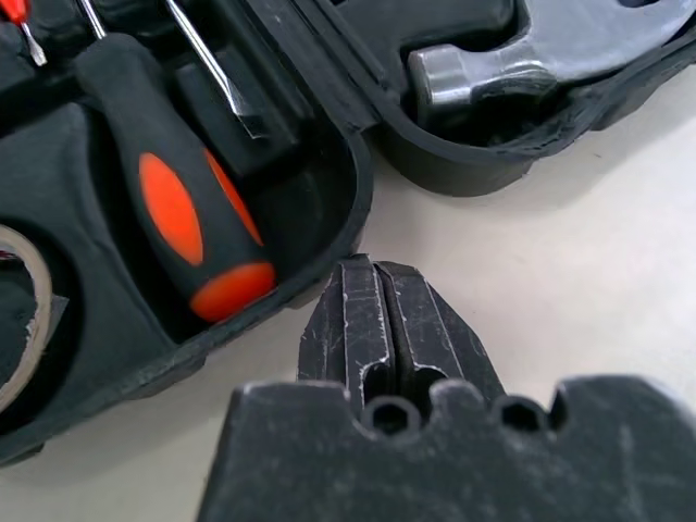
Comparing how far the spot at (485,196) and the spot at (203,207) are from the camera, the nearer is the spot at (203,207).
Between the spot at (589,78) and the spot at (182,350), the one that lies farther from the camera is the spot at (589,78).
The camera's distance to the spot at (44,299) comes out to 104 mm.
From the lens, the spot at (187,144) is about 114 mm away.
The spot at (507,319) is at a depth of 125 mm.
